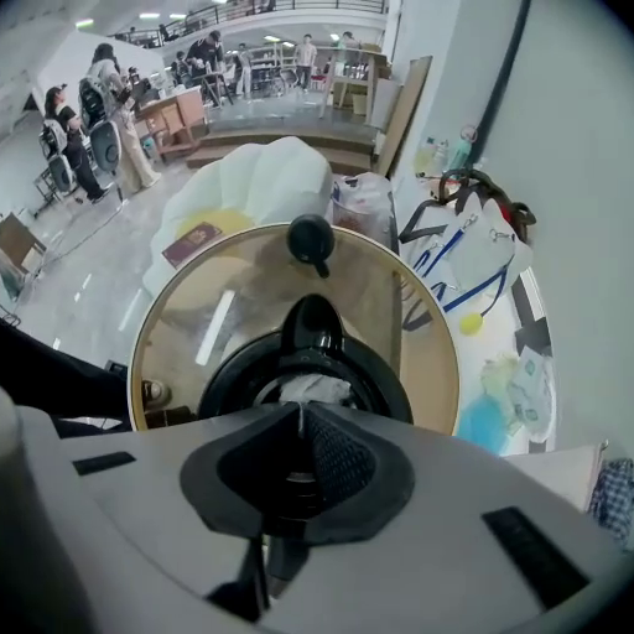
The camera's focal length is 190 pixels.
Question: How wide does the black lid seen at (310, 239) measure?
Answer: Around 9.2 centimetres across.

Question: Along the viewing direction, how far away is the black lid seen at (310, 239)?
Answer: Close to 32.5 centimetres.

